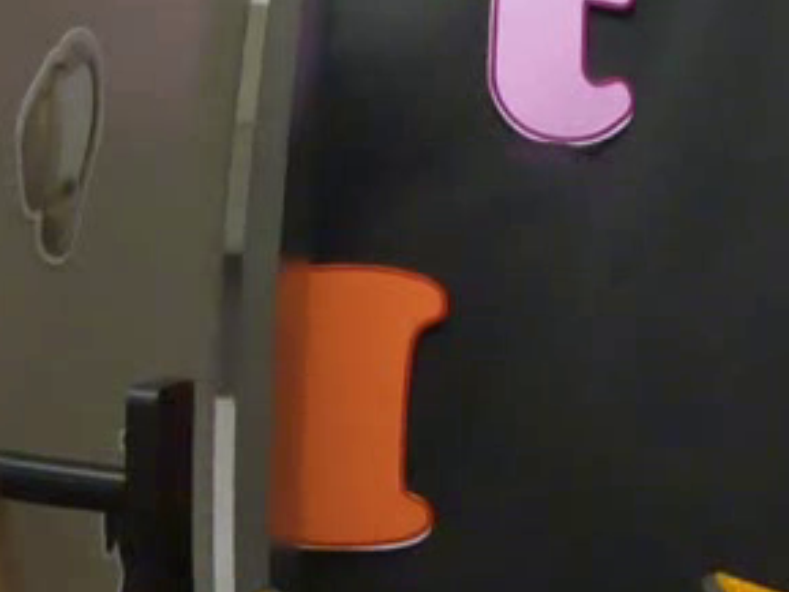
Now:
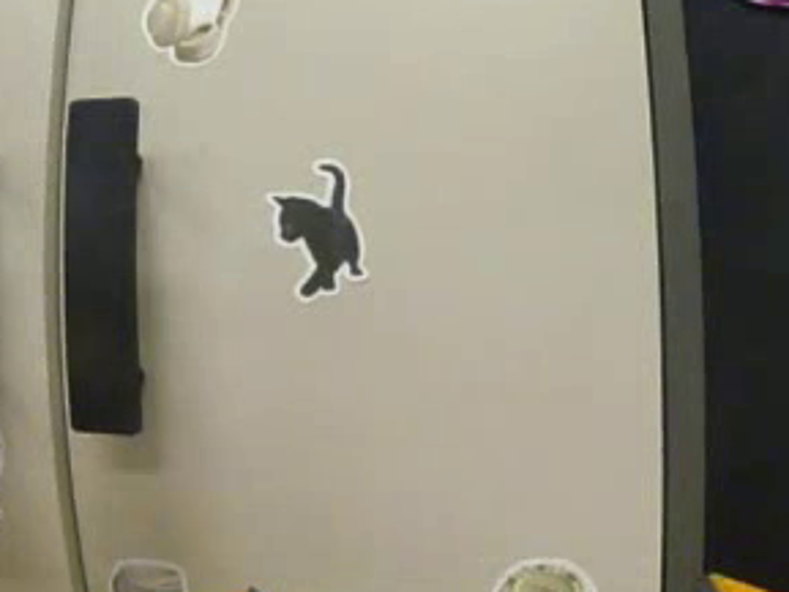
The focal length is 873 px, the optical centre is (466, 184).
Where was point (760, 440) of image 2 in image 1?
out of view
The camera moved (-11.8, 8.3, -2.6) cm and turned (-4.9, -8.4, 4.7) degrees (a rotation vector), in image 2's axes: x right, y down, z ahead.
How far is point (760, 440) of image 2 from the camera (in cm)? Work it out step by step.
In image 1: out of view, so can't triangulate
Depth by eye ≈ 77.2 cm
